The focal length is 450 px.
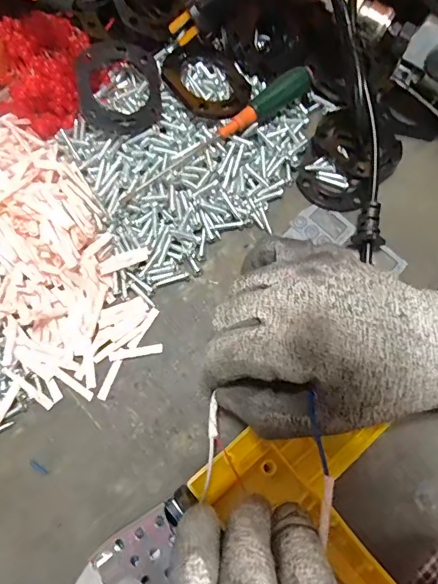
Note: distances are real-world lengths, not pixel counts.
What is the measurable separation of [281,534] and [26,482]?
0.473ft

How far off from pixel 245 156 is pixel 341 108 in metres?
0.078

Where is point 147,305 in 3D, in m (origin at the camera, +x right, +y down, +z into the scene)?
(-0.043, 0.008, 0.274)

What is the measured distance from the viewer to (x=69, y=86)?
27.4cm

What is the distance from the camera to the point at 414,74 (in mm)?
288

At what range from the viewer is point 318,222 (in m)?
0.294

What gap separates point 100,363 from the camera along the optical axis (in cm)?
26.3

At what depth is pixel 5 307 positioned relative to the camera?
255 millimetres

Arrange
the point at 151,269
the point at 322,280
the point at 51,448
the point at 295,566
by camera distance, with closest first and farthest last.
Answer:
the point at 295,566
the point at 322,280
the point at 51,448
the point at 151,269

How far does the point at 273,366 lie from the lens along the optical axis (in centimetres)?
19.6

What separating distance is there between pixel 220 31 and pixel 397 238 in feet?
0.588

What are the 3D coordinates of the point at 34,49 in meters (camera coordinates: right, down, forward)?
(-0.111, -0.146, 0.271)

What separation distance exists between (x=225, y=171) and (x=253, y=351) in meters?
0.140

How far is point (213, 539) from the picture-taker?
173 millimetres

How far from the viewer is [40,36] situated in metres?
0.275

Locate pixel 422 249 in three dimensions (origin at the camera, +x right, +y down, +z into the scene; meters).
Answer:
(0.132, -0.028, 0.292)

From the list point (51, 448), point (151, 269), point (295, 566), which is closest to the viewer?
point (295, 566)

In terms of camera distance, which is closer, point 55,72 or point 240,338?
point 240,338

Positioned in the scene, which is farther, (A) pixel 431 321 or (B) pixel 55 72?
(B) pixel 55 72

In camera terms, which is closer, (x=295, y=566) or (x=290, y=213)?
(x=295, y=566)

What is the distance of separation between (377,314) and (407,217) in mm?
121

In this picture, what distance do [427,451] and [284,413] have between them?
99 mm

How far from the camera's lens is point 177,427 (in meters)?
0.256
